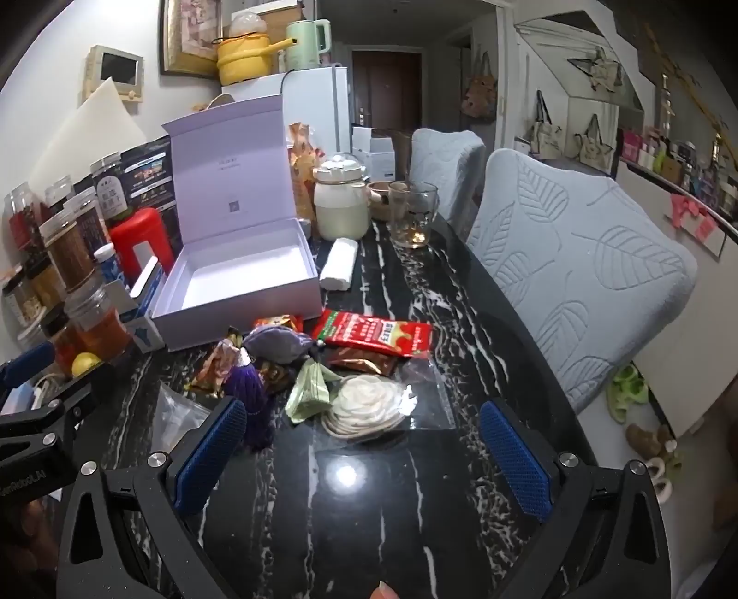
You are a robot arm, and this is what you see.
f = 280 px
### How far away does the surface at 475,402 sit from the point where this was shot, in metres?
~0.257 metres

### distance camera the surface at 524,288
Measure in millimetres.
~403 millimetres

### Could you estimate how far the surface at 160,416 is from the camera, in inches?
~8.0 inches

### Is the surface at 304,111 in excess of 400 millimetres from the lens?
yep

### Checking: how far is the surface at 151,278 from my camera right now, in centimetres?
~32.0 centimetres

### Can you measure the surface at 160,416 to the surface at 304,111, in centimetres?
~112.9 centimetres

